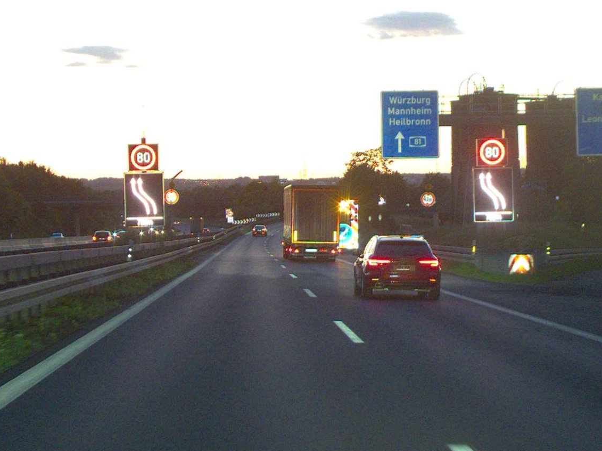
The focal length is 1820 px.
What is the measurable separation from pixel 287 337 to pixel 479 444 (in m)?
12.5

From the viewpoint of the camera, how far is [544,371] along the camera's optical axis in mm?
19981

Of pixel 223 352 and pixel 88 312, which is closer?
pixel 223 352

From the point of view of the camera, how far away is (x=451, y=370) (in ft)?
64.3

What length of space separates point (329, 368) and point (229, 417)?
541 cm

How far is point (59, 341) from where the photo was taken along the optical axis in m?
24.0

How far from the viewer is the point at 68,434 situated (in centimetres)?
1327

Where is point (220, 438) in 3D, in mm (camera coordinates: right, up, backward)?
(-588, -1536, -13219)

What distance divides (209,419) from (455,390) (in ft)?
11.9

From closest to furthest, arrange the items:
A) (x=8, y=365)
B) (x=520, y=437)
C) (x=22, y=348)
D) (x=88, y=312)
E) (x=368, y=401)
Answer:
(x=520, y=437) < (x=368, y=401) < (x=8, y=365) < (x=22, y=348) < (x=88, y=312)

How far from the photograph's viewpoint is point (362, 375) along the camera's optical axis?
19.0 meters

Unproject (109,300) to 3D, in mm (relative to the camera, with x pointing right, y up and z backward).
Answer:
(-3728, -1452, -35477)

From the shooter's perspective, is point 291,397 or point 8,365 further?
point 8,365

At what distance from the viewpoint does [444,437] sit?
13294 mm

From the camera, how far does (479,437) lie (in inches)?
522

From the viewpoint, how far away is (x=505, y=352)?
22937 millimetres

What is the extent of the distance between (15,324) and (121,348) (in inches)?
127

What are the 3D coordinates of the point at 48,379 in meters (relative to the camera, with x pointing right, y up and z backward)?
(-2.52, -1.53, -18.11)

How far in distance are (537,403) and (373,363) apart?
4545mm

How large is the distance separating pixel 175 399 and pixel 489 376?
171 inches

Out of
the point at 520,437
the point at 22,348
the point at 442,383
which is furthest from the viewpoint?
the point at 22,348

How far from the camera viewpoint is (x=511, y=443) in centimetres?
1298
